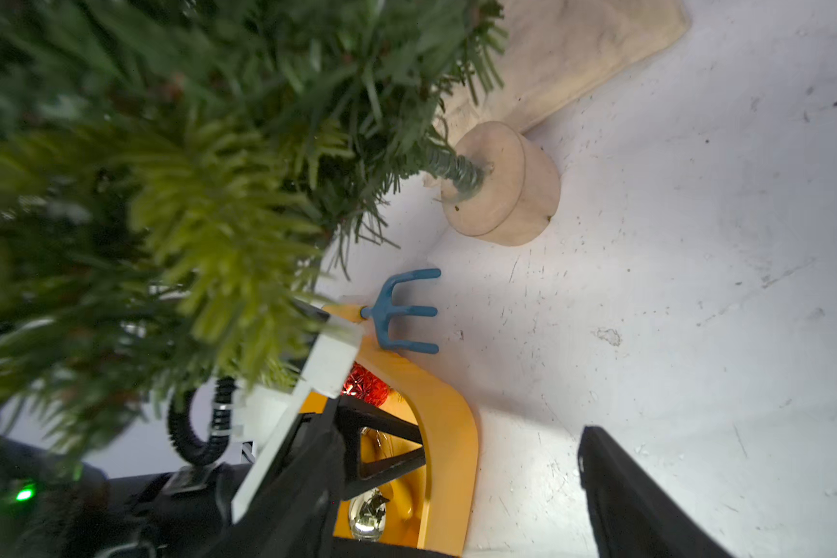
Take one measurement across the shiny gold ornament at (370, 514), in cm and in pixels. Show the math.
True size ≈ 3.5 cm
Edge pixels: (348, 511), (386, 517)
Apparent size = √((386 - 348)² + (517 - 511)²) = 38 px
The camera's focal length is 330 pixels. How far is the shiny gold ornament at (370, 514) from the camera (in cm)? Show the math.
Depth = focal length × true size / apparent size = 330 × 3.5 / 38 = 30.4 cm
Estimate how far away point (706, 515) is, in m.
0.17
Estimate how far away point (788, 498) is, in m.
0.15
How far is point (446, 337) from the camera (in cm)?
31.0
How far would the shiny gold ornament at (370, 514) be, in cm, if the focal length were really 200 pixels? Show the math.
Depth = focal length × true size / apparent size = 200 × 3.5 / 38 = 18.4 cm
